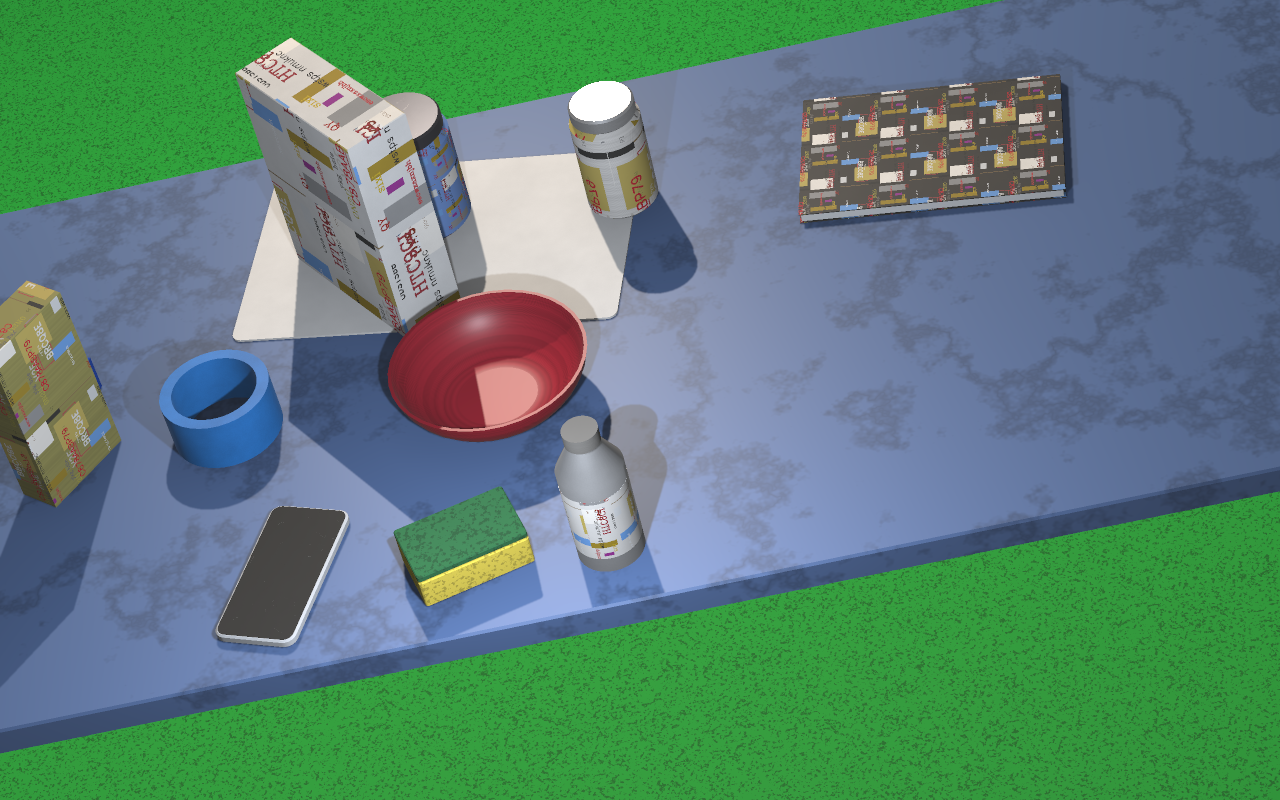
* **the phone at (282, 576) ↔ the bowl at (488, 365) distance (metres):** 0.28
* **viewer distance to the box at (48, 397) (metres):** 2.73
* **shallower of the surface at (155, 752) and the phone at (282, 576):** phone at (282, 576)
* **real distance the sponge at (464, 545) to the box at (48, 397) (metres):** 0.40
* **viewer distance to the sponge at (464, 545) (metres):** 2.60
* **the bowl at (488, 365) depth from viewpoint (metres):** 2.80
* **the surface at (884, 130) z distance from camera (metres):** 2.92
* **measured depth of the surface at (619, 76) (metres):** 4.56
